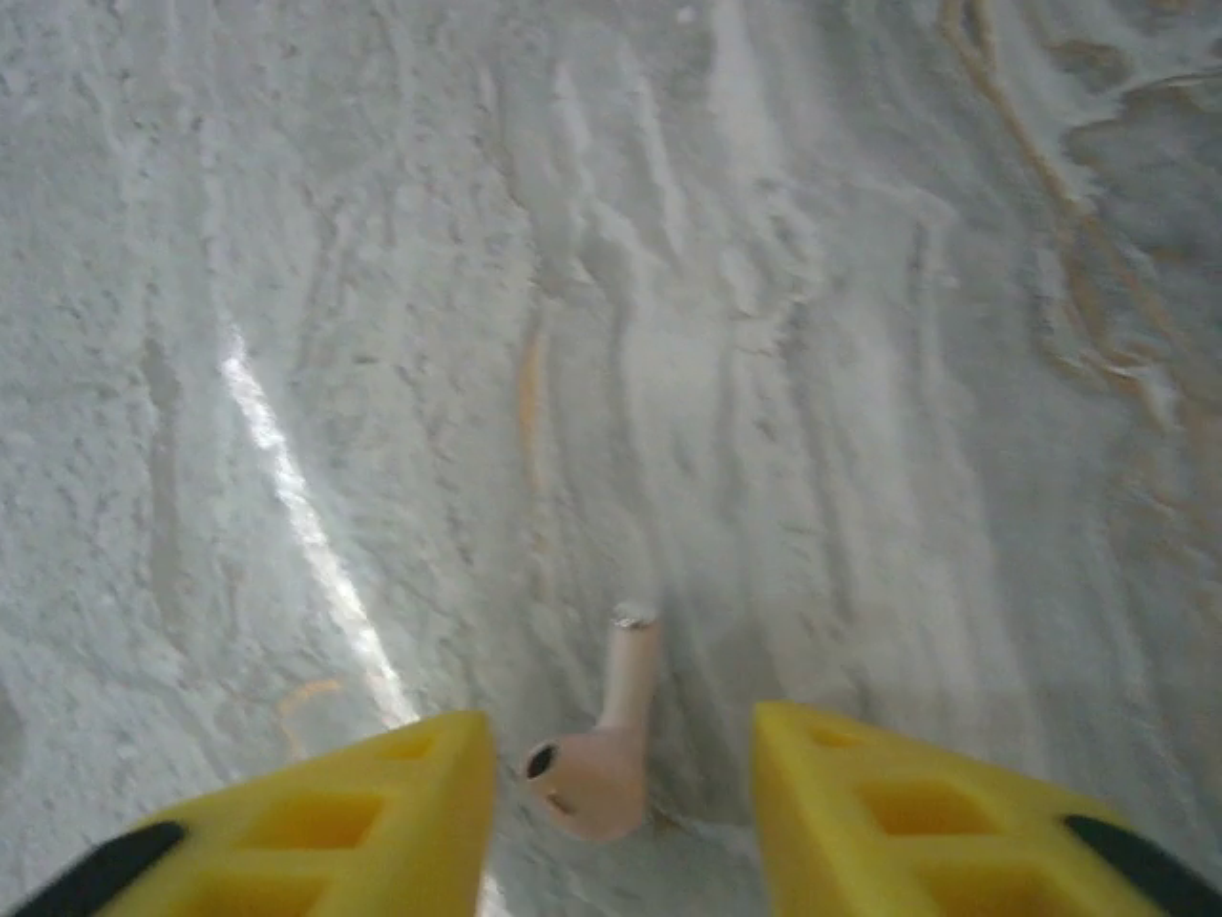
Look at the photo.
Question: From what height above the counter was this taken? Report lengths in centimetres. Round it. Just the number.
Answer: 11

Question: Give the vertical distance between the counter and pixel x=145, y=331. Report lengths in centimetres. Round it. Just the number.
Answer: 0

